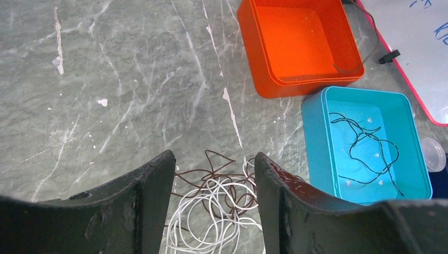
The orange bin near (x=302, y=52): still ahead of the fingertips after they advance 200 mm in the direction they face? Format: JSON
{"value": true}

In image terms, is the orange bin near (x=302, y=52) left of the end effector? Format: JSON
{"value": false}

